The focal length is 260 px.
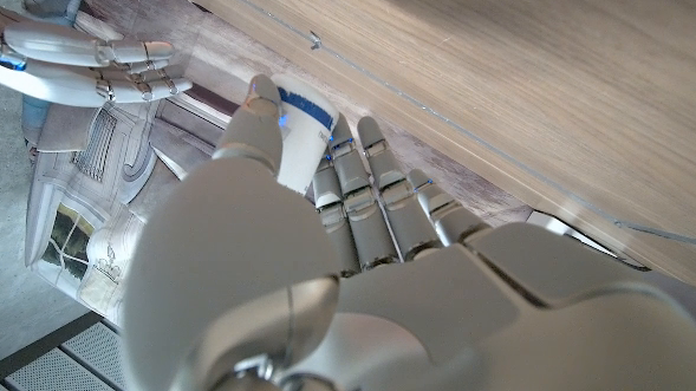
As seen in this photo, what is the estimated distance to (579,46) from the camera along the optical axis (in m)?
0.131

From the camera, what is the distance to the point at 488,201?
62.3 cm

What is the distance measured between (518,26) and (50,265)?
1.251 metres

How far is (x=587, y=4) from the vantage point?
110 millimetres

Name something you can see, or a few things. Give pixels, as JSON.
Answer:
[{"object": "bottle", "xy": [306, 142]}]

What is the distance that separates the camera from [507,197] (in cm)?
62.1

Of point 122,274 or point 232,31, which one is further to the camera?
point 122,274

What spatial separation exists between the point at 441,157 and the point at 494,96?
0.413m

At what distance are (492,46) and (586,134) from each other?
99 mm

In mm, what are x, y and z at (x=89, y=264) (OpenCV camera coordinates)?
(-797, 194, 765)

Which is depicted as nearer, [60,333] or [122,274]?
[122,274]

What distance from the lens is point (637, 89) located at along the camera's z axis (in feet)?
0.447

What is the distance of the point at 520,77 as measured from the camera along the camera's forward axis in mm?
181

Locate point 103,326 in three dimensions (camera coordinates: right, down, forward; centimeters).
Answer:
(-130.6, 64.3, 132.8)

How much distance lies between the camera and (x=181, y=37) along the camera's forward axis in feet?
2.181

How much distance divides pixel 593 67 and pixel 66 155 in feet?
3.766

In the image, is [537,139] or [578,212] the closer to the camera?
[537,139]

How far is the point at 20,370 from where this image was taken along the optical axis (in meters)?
1.056
